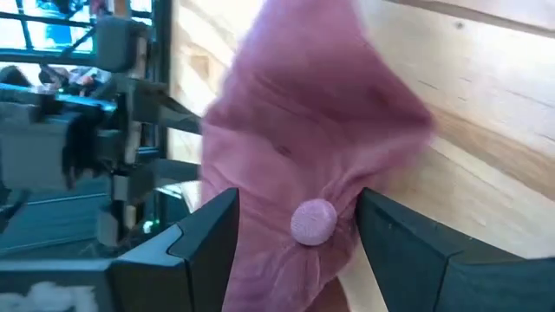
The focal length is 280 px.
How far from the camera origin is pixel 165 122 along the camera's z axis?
0.788ft

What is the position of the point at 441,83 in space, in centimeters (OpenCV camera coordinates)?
(6.8, -3.0, 11.5)

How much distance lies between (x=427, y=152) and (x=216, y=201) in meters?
0.093

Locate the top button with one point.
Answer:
[313, 219]

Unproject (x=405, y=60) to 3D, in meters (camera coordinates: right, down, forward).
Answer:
(0.059, -0.044, 0.128)

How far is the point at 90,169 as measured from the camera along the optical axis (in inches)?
8.35

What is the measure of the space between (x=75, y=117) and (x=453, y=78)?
0.730 ft

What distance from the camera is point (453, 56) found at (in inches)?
4.35

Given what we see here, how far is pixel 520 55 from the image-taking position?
0.093 meters

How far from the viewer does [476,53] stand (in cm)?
10.4

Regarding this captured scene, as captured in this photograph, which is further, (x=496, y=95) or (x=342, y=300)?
(x=342, y=300)

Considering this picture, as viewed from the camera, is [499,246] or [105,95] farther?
[105,95]

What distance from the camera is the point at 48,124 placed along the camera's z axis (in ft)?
0.596

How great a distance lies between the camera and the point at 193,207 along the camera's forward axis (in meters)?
0.455

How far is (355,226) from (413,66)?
7.6cm

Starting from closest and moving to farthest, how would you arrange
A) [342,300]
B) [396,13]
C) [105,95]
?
[396,13], [342,300], [105,95]

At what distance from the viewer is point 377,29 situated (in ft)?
0.452

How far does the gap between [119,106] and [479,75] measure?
0.233 m
